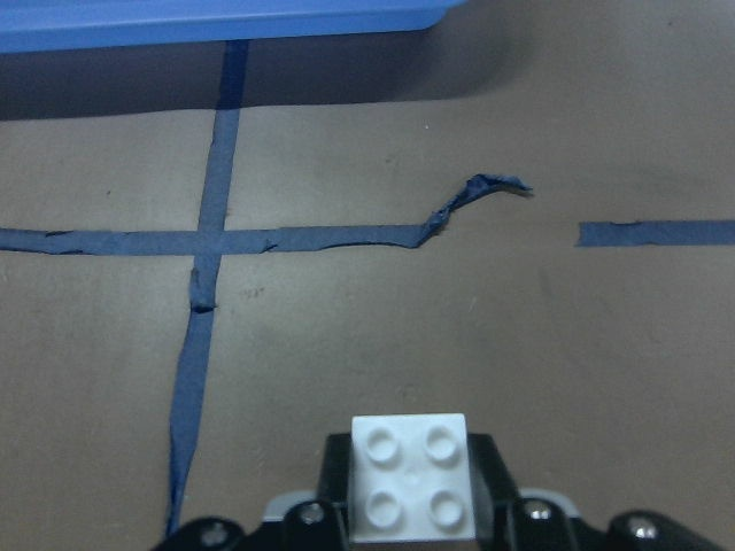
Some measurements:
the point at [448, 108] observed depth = 222 mm.
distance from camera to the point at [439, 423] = 150 mm.
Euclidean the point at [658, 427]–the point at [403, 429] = 82 mm.
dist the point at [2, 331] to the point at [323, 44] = 172 mm.
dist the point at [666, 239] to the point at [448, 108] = 98 mm.
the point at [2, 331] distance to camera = 187 mm.
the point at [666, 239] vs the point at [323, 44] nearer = The point at [666, 239].
